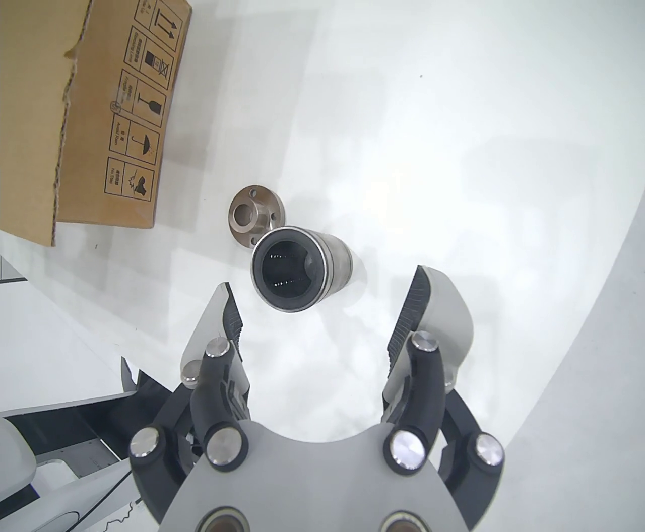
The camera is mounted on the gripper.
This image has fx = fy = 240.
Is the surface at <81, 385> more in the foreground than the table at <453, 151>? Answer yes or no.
no

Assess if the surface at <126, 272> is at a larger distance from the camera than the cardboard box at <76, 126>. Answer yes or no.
yes

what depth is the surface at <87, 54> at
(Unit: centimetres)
16.6 cm

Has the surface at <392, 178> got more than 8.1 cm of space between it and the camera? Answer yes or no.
yes

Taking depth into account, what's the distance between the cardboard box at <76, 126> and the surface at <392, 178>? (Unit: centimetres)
25.5 cm

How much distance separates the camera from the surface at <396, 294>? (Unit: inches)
7.6 in

